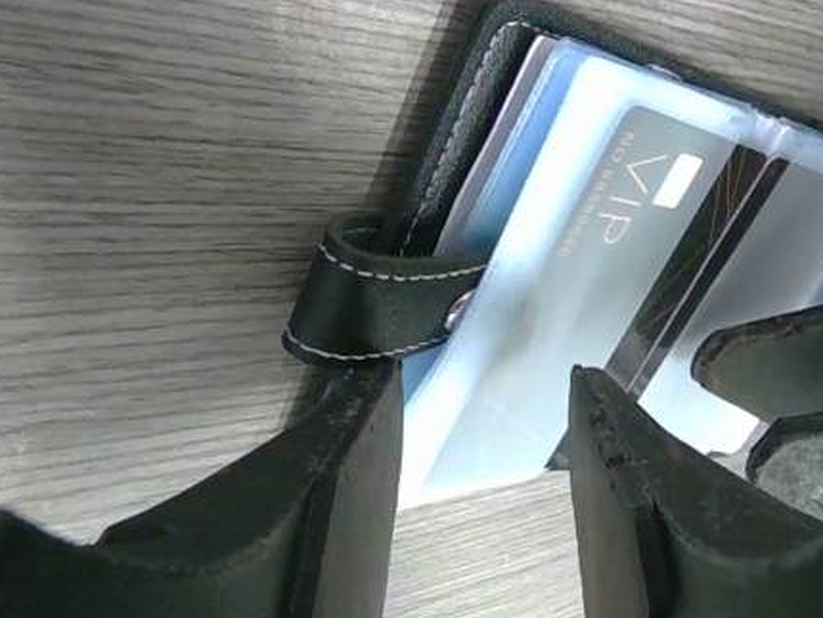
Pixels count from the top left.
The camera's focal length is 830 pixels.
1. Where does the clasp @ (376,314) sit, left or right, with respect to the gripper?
left
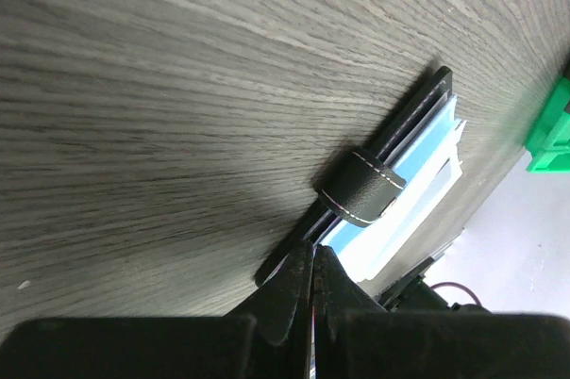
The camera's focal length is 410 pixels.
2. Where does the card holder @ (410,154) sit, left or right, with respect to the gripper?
right
